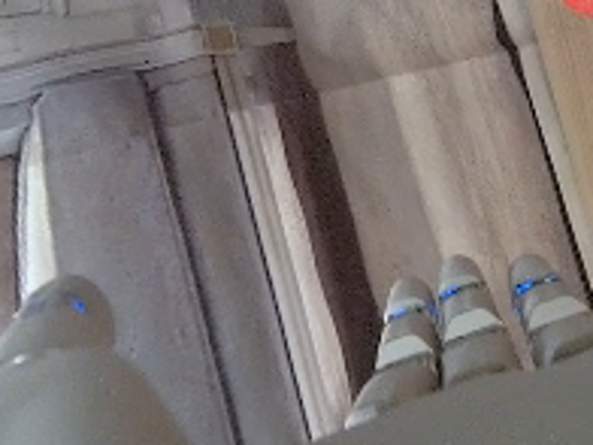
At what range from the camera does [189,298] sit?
1.540ft

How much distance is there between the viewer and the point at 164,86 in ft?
1.632

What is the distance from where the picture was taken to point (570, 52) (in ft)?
1.441

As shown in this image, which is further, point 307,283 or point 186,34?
point 186,34

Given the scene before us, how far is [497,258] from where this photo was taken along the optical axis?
48.8 centimetres

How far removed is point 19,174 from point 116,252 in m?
0.085

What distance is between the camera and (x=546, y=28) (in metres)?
0.481

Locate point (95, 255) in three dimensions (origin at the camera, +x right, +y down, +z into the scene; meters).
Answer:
(-0.135, 0.021, 0.473)

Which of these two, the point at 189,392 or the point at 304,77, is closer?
the point at 189,392

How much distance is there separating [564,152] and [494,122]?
5.9 cm

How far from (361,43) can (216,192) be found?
0.522ft

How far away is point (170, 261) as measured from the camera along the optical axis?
47.2 cm

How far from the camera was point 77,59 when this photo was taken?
1.647ft

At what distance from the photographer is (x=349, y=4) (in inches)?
20.99

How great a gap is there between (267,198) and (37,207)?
0.514 ft

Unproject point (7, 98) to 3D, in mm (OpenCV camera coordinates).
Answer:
(-201, -80, 495)

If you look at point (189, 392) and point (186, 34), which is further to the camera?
point (186, 34)

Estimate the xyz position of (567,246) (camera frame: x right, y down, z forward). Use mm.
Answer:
(209, 17, 496)

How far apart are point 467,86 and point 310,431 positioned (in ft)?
0.871

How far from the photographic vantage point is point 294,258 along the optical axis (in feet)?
1.550

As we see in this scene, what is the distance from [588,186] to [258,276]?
24.7cm
